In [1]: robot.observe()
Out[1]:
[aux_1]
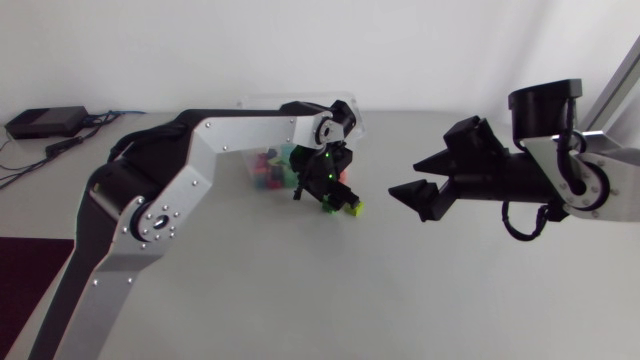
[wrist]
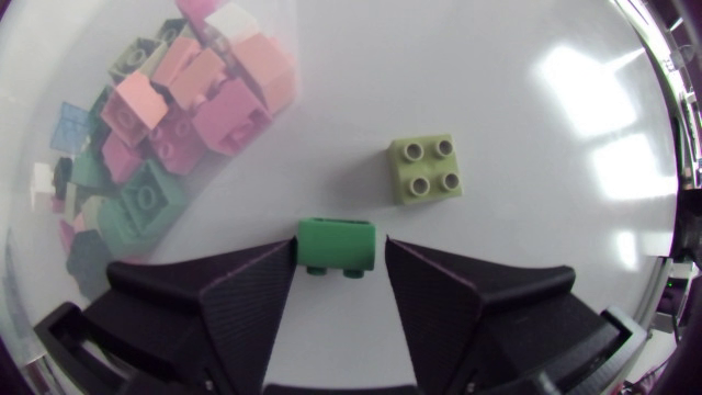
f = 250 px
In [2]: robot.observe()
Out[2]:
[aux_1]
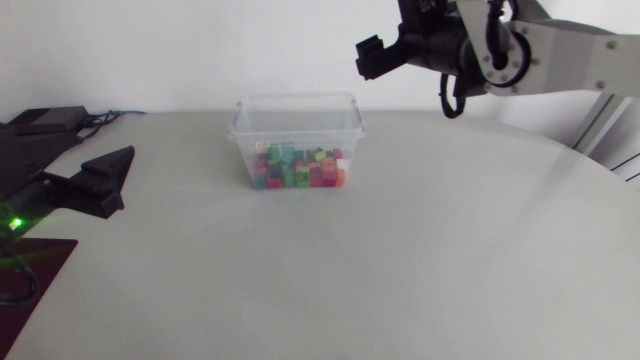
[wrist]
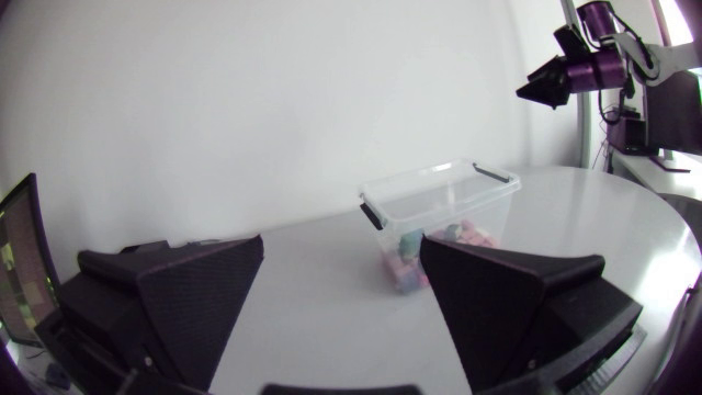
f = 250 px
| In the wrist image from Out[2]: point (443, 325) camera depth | 32.7 cm |
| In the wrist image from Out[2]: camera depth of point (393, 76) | 70.8 cm |
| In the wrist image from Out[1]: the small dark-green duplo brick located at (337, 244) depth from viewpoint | 9.6 cm |
